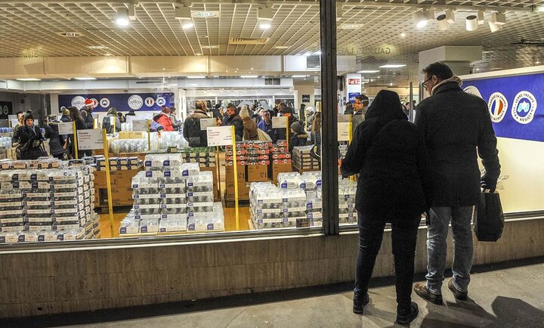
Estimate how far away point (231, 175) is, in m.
7.465
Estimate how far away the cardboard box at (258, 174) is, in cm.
752.7
